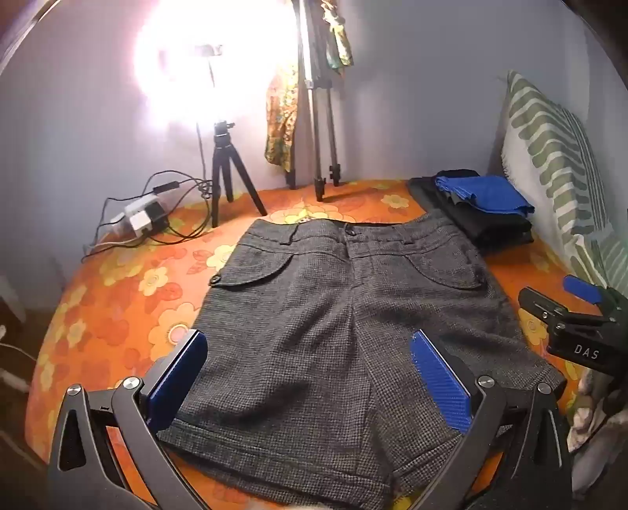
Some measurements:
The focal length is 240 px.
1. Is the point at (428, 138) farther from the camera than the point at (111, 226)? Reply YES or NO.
YES.
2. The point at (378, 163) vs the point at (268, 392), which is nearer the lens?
Closer: the point at (268, 392)
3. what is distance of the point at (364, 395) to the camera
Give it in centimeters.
Close to 19.8 cm.
